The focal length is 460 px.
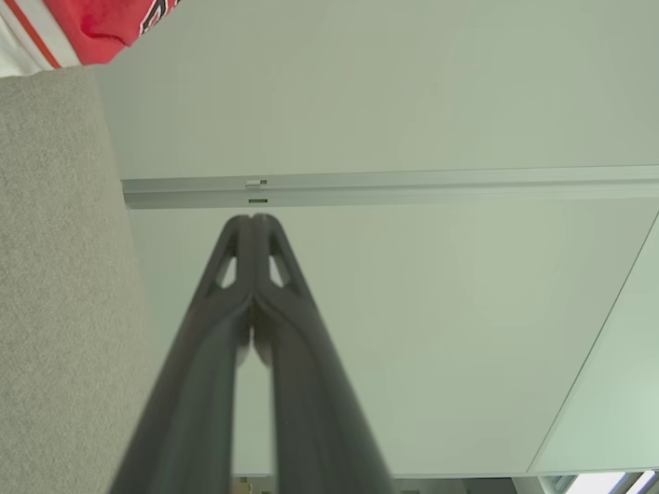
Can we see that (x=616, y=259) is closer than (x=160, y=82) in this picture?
No

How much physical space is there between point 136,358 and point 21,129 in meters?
0.28

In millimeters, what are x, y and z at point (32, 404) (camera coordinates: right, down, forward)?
(-168, 92, 240)

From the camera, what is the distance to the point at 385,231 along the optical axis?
82.3 centimetres

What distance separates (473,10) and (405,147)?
0.21 metres

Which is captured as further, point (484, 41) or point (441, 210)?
point (441, 210)

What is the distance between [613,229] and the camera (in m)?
0.84

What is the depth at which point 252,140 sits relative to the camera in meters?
0.70

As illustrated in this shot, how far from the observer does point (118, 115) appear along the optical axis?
0.66 m

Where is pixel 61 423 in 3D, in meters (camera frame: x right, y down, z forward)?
(-0.170, 0.115, 0.273)

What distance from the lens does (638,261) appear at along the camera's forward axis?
34.68 inches

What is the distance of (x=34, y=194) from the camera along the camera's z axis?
243 millimetres

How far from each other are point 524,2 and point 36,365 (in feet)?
2.15

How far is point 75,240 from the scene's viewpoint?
0.989ft

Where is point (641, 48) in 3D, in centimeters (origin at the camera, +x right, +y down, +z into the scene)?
(39.9, -25.8, 63.5)

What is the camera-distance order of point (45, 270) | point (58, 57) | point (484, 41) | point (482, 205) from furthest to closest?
point (482, 205), point (484, 41), point (45, 270), point (58, 57)

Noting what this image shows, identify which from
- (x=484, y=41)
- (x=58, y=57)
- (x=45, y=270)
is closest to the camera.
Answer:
(x=58, y=57)

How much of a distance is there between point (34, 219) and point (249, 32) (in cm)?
44.8

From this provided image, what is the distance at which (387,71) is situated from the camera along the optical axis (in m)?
0.64

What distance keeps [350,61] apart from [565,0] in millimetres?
265

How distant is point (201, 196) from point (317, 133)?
0.745 feet

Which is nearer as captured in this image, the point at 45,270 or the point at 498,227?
the point at 45,270

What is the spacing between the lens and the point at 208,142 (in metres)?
0.70
